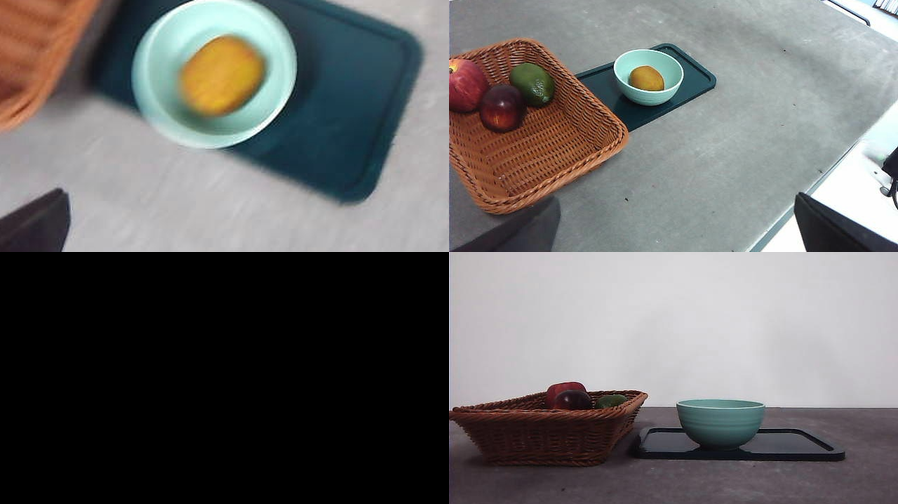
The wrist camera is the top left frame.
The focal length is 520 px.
Do we move right or left to line up with the orange fruit located at 223,74? left
Robot, how far forward along the gripper's axis is the dark flat plate located at 356,93 from your fingertips? Report lengths in centimetres. 31.2
To grab the dark flat plate located at 356,93, do I steer left or right? right
How far ahead of your fingertips is the orange fruit located at 223,74, counting only the way the gripper faces? Report lengths in centimetres. 28.3
